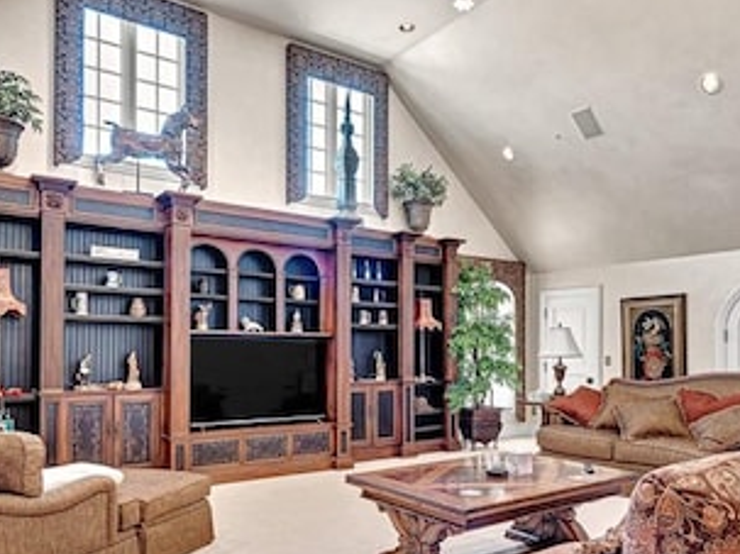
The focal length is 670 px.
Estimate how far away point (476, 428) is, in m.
4.457
